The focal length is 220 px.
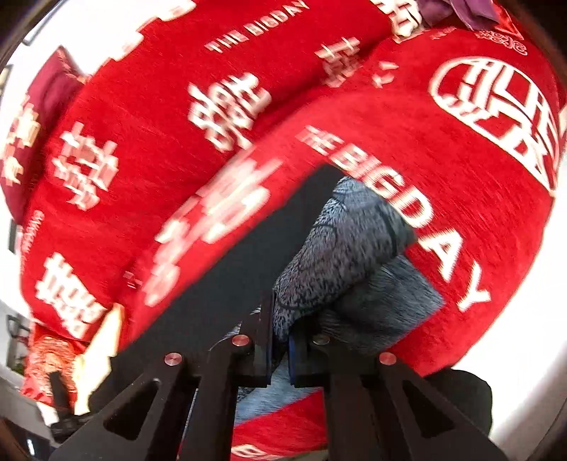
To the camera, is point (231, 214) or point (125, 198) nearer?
point (231, 214)

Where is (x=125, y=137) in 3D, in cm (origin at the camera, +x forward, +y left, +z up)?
(39.4, 37.8, 25.6)

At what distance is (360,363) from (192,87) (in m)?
0.547

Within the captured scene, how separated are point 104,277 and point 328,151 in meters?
0.728

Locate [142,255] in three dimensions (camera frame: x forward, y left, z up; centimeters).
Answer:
(52.1, 37.7, -3.8)

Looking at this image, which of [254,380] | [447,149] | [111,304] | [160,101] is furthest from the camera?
[111,304]

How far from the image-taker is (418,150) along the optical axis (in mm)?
163

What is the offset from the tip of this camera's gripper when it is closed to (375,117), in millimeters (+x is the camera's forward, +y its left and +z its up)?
(95, -119, 192)

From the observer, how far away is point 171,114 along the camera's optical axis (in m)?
0.394

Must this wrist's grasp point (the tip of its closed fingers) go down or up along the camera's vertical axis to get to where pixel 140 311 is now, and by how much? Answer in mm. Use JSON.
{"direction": "down", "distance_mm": 105}

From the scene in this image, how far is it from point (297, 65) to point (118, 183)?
1.713ft

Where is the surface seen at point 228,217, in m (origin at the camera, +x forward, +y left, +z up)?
(0.290, 0.068, 0.032)

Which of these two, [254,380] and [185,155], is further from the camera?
[185,155]

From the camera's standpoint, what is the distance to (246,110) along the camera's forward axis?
41.8 cm

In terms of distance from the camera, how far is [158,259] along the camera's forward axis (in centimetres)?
43.4

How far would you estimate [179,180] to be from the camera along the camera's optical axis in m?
0.471

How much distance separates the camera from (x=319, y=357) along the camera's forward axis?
0.238ft

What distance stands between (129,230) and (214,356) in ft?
1.885

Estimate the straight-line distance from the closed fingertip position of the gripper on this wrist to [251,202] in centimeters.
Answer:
17.1

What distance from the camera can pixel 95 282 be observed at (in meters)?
0.531

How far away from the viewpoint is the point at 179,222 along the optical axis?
467mm

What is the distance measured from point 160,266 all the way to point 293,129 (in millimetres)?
366

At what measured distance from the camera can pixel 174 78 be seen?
1.183 feet

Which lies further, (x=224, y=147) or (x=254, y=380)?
(x=224, y=147)

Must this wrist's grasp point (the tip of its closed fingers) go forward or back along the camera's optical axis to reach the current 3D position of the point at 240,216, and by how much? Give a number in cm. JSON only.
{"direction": "forward", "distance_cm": 14.2}

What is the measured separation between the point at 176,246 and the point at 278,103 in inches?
14.90

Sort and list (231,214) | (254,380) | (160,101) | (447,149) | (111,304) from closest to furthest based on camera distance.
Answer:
(254,380)
(447,149)
(231,214)
(160,101)
(111,304)
